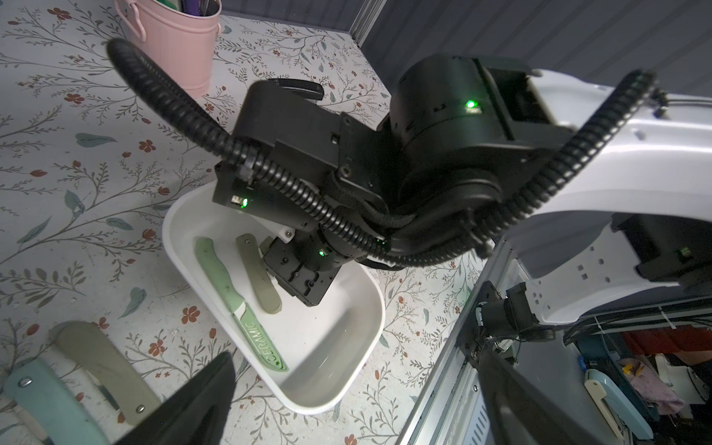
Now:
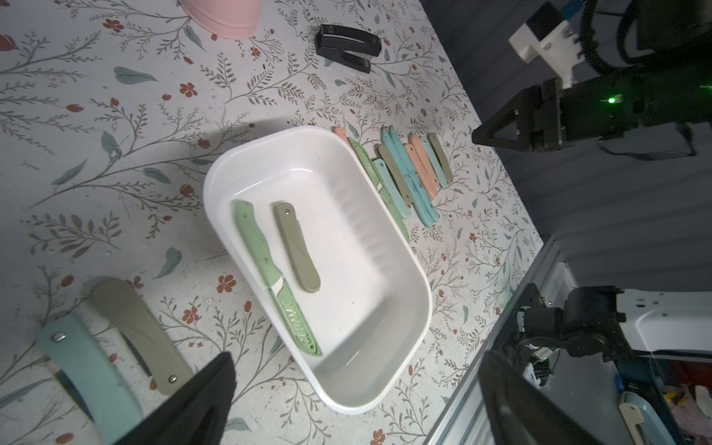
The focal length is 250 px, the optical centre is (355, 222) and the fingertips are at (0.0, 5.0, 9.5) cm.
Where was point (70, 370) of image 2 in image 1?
[38, 412]
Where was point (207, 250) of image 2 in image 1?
[170, 285]
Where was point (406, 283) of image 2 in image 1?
[363, 294]
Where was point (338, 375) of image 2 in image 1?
[305, 387]
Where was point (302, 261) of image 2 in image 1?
[262, 285]
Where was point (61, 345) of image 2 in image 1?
[28, 390]
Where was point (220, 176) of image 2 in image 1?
[178, 217]
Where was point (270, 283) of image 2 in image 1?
[232, 308]
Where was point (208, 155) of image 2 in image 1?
[168, 201]
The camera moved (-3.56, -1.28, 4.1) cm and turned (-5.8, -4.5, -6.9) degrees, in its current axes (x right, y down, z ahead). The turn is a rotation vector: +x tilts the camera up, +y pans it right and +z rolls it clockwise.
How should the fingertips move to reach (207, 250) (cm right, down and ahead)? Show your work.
In image 1: (170, 285)
Lens distortion: small, but non-square pixels can throw off triangulation
Depth by eye ≈ 24.1 cm
Right of the camera ≈ -14.3 cm
Down from the camera ≈ 2.5 cm
Offset = (right, down, depth) - fingertips = (-14.3, 2.5, 24.1) - (0.0, 5.0, 9.5) = (-14.3, -2.5, 14.6) cm
Would closing now pinch that exact spot? no
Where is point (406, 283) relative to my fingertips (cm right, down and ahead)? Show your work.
In image 1: (363, 294)
Lens distortion: small
Corrected for the turn = (363, 294) rotated by (5.8, 4.5, 6.9) degrees = (375, 269)
Parallax in x = 375 - 406 = -31 px
Pixels from centre = 375 - 355 = 20 px
Depth = (focal length × move right - pixels from centre × move ahead) / parallax = (250 × (-3.56) - 20 × 4.1) / (-31) = (-890 - 82) / (-31) = -972 / (-31) = 31.4 cm
Right of the camera ≈ 6.4 cm
Down from the camera ≈ 7.3 cm
Offset = (right, down, depth) - fingertips = (6.4, 7.3, 31.4) - (0.0, 5.0, 9.5) = (6.4, 2.3, 21.9) cm
Would closing now pinch that exact spot? no
